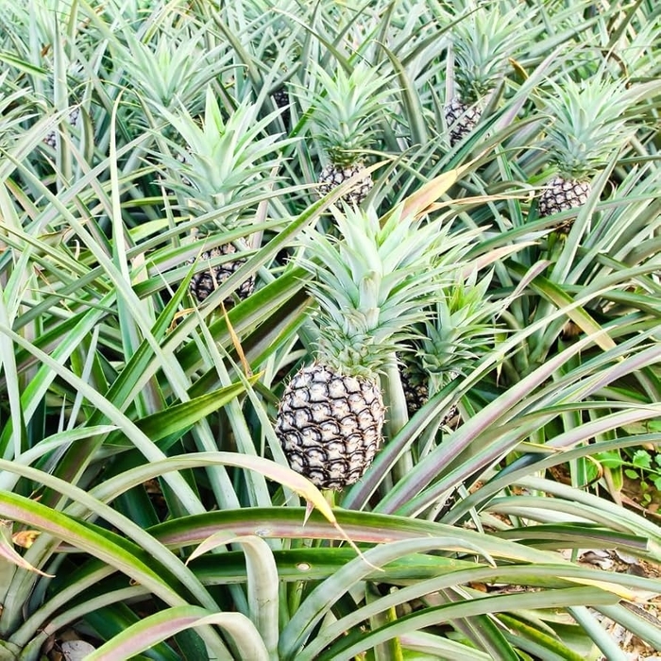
[request] Measure the pineapple crown near [371, 285] to the pineapple near [354, 340], straight line. [cm] Answer in JSON.
[reply] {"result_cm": 8.4}
[request] How long is the pineapple near [354, 340], as best you can tell (cm)? Answer in JSON.
[reply] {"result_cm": 31.9}
[request] Width across the pineapple crown near [371, 285], please. [cm] Answer in JSON.
[reply] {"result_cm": 19.7}
[request] Range to the pineapple crown near [371, 285] (cm)? Answer in JSON.
[reply] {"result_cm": 113.3}
